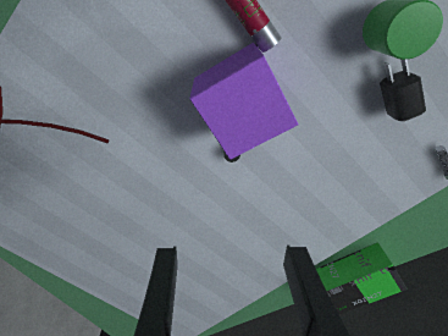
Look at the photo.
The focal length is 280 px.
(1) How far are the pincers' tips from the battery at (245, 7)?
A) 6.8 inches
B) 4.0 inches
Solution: A
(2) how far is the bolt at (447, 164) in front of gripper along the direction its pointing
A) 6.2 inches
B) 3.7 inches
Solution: A
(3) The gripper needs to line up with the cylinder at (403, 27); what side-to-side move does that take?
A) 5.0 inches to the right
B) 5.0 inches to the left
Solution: A
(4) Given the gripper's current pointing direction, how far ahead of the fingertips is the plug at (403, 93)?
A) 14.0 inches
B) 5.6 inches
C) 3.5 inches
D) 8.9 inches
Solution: B
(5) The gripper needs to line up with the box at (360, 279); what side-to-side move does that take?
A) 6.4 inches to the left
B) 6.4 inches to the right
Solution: B
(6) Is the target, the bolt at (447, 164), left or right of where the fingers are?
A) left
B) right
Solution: B
